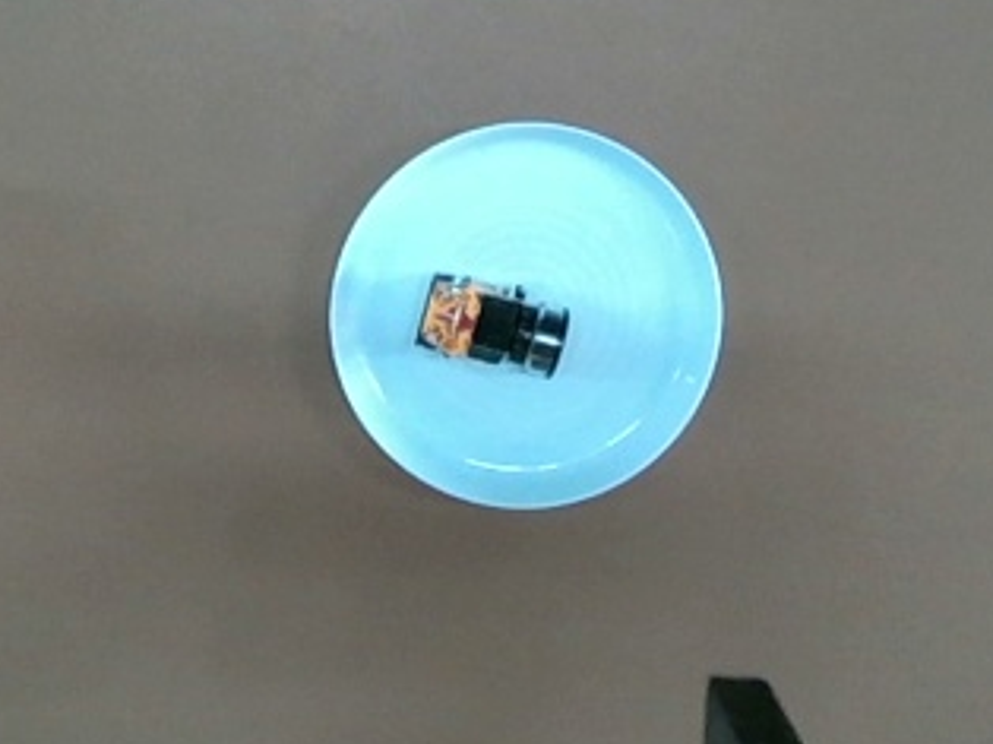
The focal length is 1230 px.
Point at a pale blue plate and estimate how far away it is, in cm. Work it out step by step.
Location: (551, 210)
Endpoints: (330, 316), (719, 316)
Span in pixels = 719 - 330 = 389 px
Real span ≈ 18.2 cm
Depth = focal length * real span / span in pixels = 1230 * 18.2 / 389 = 57.5 cm
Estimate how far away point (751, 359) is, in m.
0.595
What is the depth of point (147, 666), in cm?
60.9
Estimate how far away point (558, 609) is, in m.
0.610
